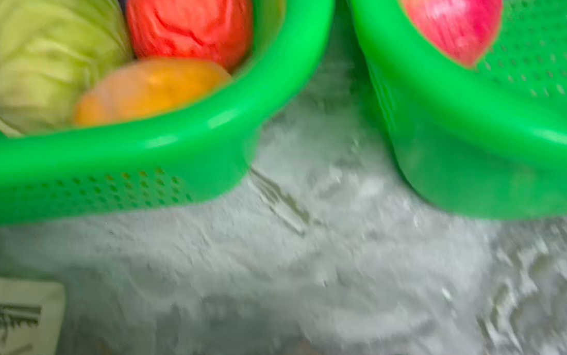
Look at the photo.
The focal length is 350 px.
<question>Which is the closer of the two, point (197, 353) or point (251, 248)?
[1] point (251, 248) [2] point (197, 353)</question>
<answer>2</answer>
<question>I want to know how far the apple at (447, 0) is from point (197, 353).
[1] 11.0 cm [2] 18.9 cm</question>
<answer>2</answer>
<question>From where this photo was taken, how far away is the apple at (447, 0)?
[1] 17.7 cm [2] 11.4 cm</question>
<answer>1</answer>
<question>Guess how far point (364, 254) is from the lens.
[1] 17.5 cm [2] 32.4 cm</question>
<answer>1</answer>
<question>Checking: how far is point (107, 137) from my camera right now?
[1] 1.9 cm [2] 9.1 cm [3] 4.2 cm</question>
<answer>2</answer>
